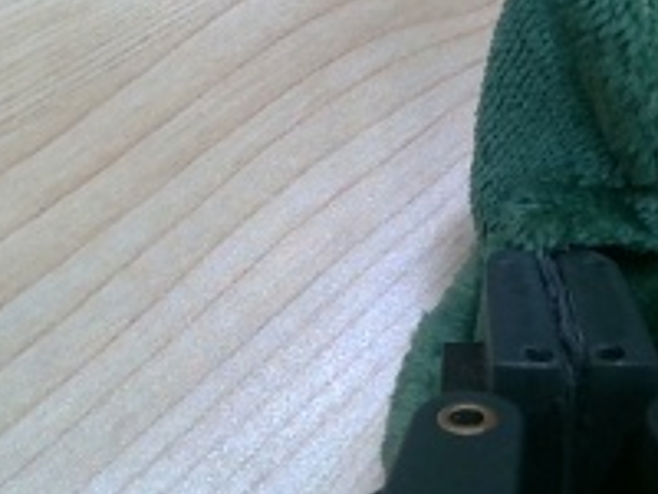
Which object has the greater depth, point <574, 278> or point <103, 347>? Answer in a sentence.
Checking point <574, 278> against point <103, 347>, the farther from the camera turns out to be point <103, 347>.
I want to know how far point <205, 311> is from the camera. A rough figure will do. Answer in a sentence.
The distance between the lens and point <205, 311> is 136mm.
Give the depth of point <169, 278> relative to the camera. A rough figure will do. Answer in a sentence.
The photo places point <169, 278> at a depth of 139mm.
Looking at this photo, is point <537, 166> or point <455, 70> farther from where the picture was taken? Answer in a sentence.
Of the pair point <537, 166> and point <455, 70>, the one farther out is point <455, 70>.
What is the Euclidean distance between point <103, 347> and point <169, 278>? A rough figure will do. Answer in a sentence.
The distance from point <103, 347> to point <169, 278> is 16mm.
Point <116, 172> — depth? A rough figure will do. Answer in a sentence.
The estimated depth of point <116, 172> from the camera is 148mm.
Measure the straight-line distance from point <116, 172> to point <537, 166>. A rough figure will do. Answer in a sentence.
Point <116, 172> and point <537, 166> are 86mm apart.
